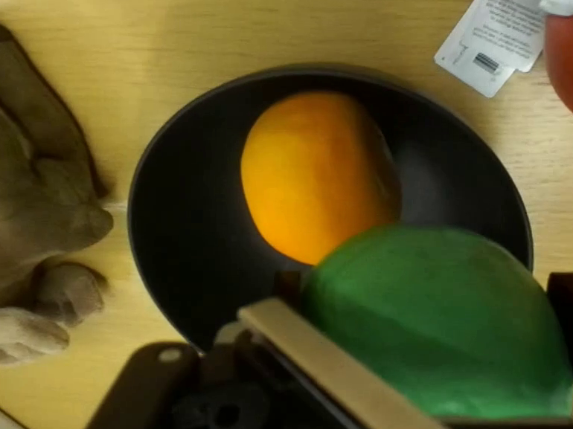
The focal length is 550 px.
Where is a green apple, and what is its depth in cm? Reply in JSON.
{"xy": [441, 328], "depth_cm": 12.2}
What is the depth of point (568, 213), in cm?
27.2
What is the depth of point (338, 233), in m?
0.199
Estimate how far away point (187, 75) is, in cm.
26.7
